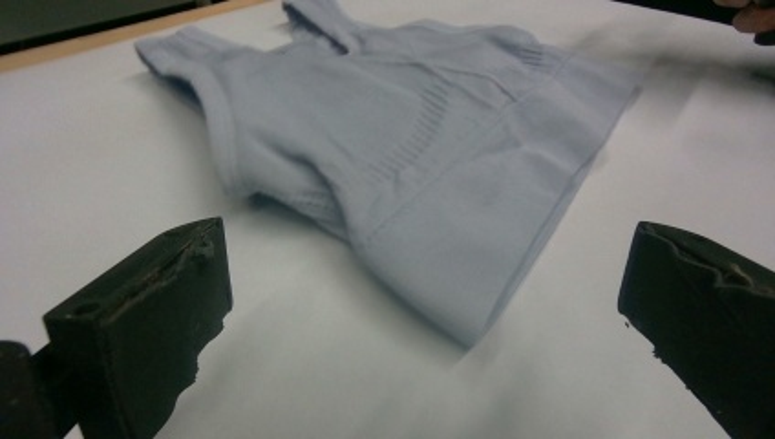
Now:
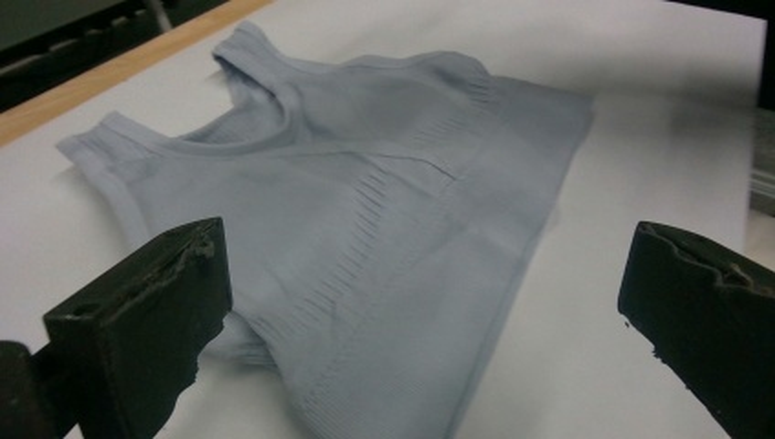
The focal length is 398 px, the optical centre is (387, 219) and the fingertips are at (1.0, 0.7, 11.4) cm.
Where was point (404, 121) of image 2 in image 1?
[463, 63]
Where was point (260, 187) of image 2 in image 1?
[330, 81]
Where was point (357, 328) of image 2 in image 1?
[419, 193]
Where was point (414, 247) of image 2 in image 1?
[473, 145]
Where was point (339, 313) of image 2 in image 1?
[402, 179]
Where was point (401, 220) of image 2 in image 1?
[462, 122]
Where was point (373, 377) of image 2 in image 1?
[432, 237]
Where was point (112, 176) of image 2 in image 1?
[191, 63]
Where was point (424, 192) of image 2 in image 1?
[486, 104]
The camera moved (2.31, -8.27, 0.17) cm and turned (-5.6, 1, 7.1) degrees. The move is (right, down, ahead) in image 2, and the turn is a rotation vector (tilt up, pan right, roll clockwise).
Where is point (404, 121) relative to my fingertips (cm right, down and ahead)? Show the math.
Same point in image 1: (463, 63)
Lens distortion: small
With the camera's turn undone = (463, 63) rotated by (5.6, -1, -7.1) degrees = (436, 8)
Disparity in y = 8 - 121 = -113 px
Pixels from centre = 8 - 219 = -211 px
Depth = (focal length * move down - pixels from centre * move ahead) / disparity = (398 * (-8.27) - (-211) * 0.17) / (-113) = (-3291.46 - (-35.87)) / (-113) = -3255.59 / (-113) = 28.8 cm
Right of the camera = (x - centre x) * depth / focal length = (404 - 387) * 28.8 / 398 = 1.2 cm
Down from the camera = (y - centre y) * depth / focal length = (121 - 219) * 28.8 / 398 = -7.1 cm
Offset = (right, down, depth) - fingertips = (1.2, -7.1, 28.8) - (1.0, 0.7, 11.4) = (0.2, -7.8, 17.4) cm
If I closed now, would that point be between the fingertips? no
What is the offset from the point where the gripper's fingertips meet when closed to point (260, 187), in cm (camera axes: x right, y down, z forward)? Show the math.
Same point in image 1: (330, 81)
Lens distortion: small
With the camera's turn undone = (330, 81) rotated by (5.6, -1, -7.1) degrees = (301, 44)
Disparity in y = 44 - 187 = -143 px
Pixels from centre = 44 - 219 = -175 px
Depth = (focal length * move down - pixels from centre * move ahead) / disparity = (398 * (-8.27) - (-175) * 0.17) / (-143) = (-3291.46 - (-29.75)) / (-143) = -3261.71 / (-143) = 22.8 cm
Right of the camera = (x - centre x) * depth / focal length = (260 - 387) * 22.8 / 398 = -7.3 cm
Down from the camera = (y - centre y) * depth / focal length = (187 - 219) * 22.8 / 398 = -1.8 cm
Offset = (right, down, depth) - fingertips = (-7.3, -1.8, 22.8) - (1.0, 0.7, 11.4) = (-8.3, -2.5, 11.4) cm
If I closed now, would that point be between the fingertips? no
